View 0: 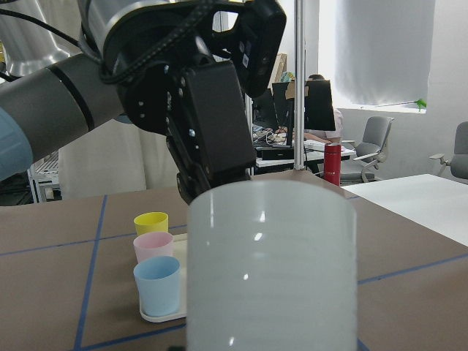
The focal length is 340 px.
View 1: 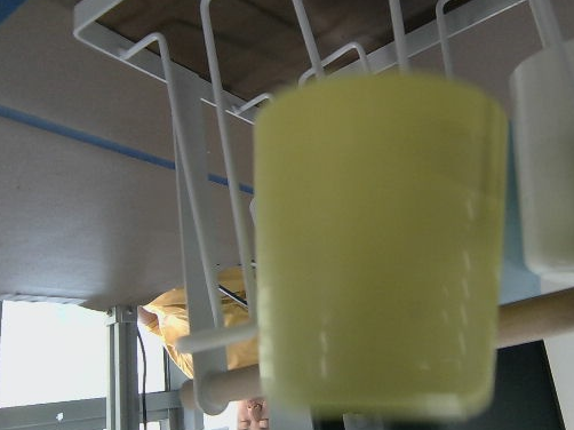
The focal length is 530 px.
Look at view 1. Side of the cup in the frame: right.
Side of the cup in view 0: left.
